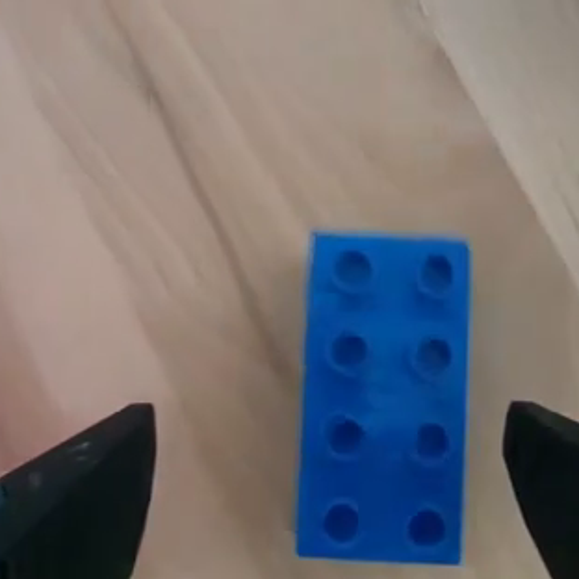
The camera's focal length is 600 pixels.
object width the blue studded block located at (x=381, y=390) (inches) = 1.2
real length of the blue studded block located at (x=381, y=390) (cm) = 6.2
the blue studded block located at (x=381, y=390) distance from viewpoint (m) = 0.115
